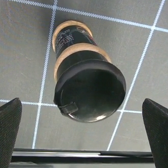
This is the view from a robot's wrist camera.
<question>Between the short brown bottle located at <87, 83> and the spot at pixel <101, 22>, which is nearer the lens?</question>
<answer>short brown bottle located at <87, 83></answer>
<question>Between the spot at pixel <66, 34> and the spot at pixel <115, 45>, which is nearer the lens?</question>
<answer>spot at pixel <66, 34></answer>
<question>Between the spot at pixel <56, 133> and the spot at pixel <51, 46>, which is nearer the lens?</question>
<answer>spot at pixel <51, 46></answer>
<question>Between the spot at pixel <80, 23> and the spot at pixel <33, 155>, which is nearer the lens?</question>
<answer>spot at pixel <80, 23></answer>
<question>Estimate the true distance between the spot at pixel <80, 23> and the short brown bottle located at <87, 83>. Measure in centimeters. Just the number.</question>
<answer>10.3</answer>
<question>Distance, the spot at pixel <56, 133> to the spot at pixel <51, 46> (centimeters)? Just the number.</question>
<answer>11.6</answer>
